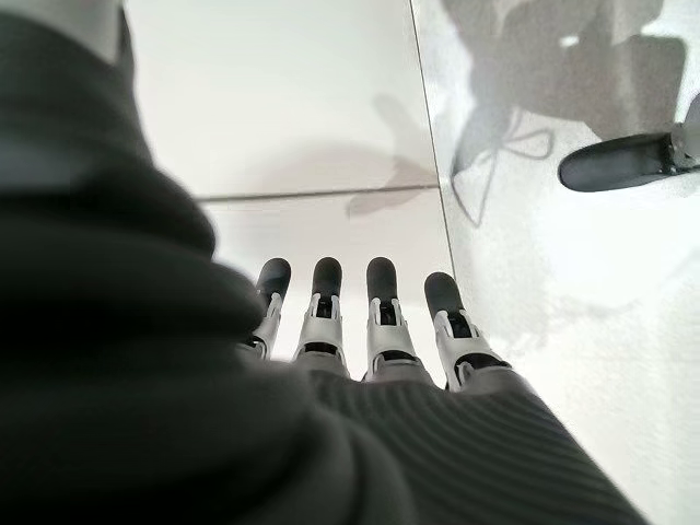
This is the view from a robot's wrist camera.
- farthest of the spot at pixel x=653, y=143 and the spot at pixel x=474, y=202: the spot at pixel x=474, y=202
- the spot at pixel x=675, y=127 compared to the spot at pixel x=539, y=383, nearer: the spot at pixel x=675, y=127
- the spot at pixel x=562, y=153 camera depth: 16 inches
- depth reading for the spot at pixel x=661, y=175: 14 inches
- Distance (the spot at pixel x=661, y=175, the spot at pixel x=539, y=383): 12 inches
